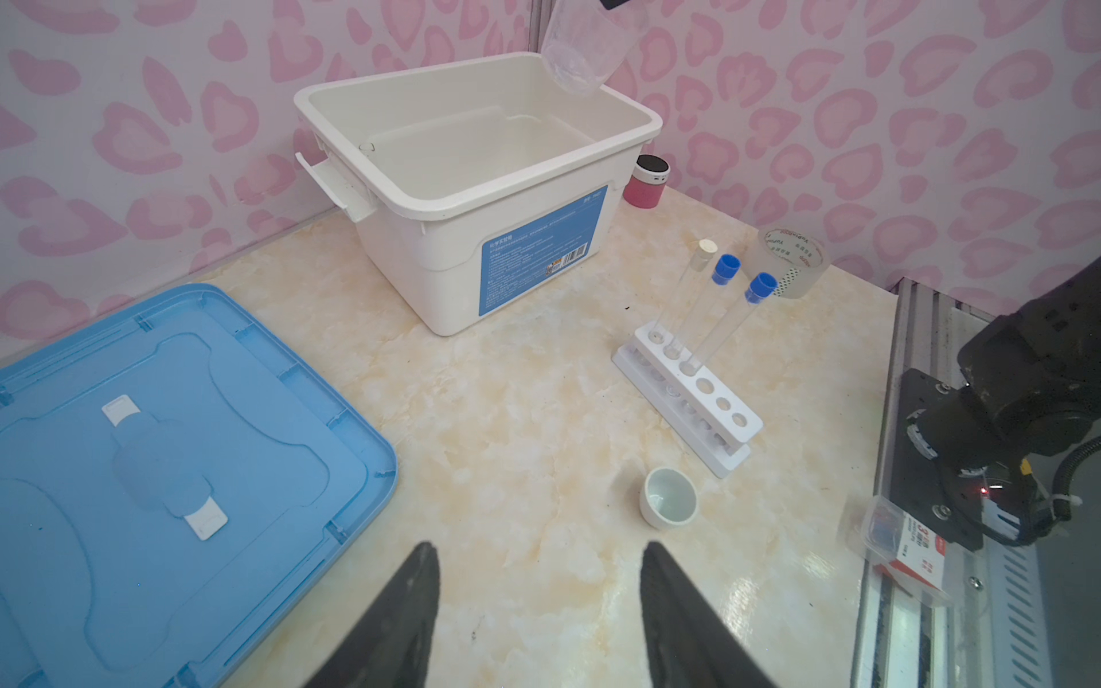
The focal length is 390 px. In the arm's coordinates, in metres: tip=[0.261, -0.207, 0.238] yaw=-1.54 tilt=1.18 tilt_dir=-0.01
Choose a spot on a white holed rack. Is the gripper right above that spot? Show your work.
White holed rack: pixel (705, 411)
Spot straight below the gripper: (497, 654)
Error right in the picture ≈ 0.181 m
Error up in the picture ≈ 0.164 m
Picture right, in the arm's axes = (cos(yaw), sin(yaw)) = (cos(-1.54), sin(-1.54)) = (0.031, -1.000)
Picture up, in the arm's axes = (-sin(yaw), cos(yaw)) = (1.000, 0.031)
Move = error right × picture right + error up × picture up = 0.181 × (0.031, -1.000) + 0.164 × (1.000, 0.031) = (0.170, -0.176) m
New position = tip + move = (0.261, -0.207) + (0.170, -0.176) = (0.431, -0.383) m
Length of the move = √(0.170² + (-0.176)²) = 0.245 m
Lined up (within 0.02 m)? 0.245 ≥ 0.02, so no
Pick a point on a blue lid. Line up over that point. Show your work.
Blue lid: pixel (196, 474)
Spot straight below the gripper: (497, 654)
Error right in the picture ≈ -0.249 m
Error up in the picture ≈ 0.109 m
Picture right, in the arm's axes = (cos(yaw), sin(yaw)) = (cos(-1.54), sin(-1.54)) = (0.031, -1.000)
Picture up, in the arm's axes = (-sin(yaw), cos(yaw)) = (1.000, 0.031)
Move = error right × picture right + error up × picture up = -0.249 × (0.031, -1.000) + 0.109 × (1.000, 0.031) = (0.101, 0.252) m
New position = tip + move = (0.261, -0.207) + (0.101, 0.252) = (0.362, 0.045) m
Length of the move = √(0.101² + 0.252²) = 0.271 m
Lined up before moving (within 0.02 m)? 0.271 ≥ 0.02, so no
